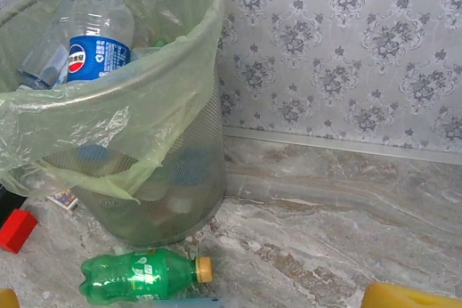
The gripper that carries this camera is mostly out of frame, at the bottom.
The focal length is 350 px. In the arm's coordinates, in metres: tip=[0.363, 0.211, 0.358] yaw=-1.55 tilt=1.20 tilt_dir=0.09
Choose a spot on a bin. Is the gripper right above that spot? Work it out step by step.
Bin: pixel (169, 128)
Where the gripper would land: below the image
Offset right in the image ≈ -0.034 m
Offset up in the image ≈ 0.195 m
Image right, in the arm's axes = (cos(yaw), sin(yaw)) = (cos(-1.55), sin(-1.55)) = (0.021, -1.000)
Image up, in the arm's axes = (-sin(yaw), cos(yaw)) = (1.000, 0.021)
Move = offset right × image right + offset up × image up = -0.034 × (0.021, -1.000) + 0.195 × (1.000, 0.021) = (0.194, 0.038) m
New position = tip + move = (0.363, 0.211) + (0.194, 0.038) = (0.557, 0.249) m
Length of the move = √(0.194² + 0.038²) = 0.198 m
Lined up (within 0.02 m)? 0.198 ≥ 0.02, so no
